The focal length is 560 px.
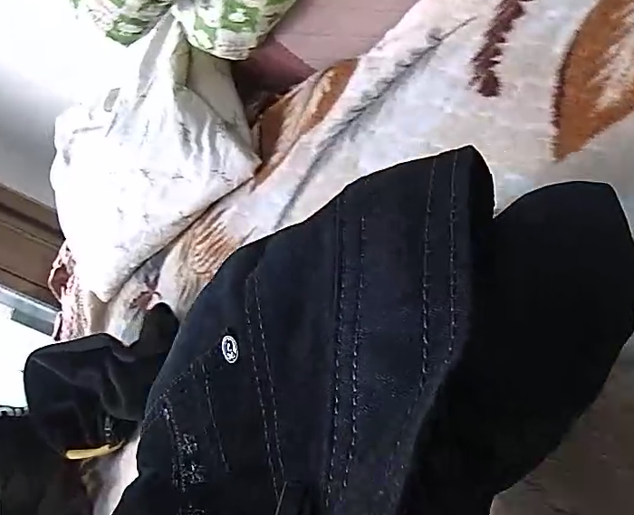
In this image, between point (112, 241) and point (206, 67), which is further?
point (112, 241)

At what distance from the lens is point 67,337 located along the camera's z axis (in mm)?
923

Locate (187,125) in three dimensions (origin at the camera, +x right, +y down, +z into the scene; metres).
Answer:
(-0.144, -0.150, 0.598)

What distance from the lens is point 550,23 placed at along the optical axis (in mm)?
314

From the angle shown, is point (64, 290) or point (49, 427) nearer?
point (49, 427)

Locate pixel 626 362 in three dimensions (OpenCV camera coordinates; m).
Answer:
(0.113, 0.035, 0.178)

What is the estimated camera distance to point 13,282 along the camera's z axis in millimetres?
1236

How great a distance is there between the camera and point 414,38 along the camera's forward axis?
1.537 feet

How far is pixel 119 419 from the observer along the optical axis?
510mm

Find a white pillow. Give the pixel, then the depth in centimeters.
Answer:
[138,158], 64.1 centimeters

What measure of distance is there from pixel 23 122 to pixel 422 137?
1185mm

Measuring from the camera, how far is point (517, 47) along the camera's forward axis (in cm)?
33.0

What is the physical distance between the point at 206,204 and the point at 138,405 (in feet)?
0.800

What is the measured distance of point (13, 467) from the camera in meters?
0.577

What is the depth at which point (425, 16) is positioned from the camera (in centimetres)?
46.9

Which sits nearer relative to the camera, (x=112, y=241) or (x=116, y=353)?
(x=116, y=353)

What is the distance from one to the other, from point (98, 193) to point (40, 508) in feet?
1.357

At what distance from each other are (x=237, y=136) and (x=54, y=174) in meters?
0.416
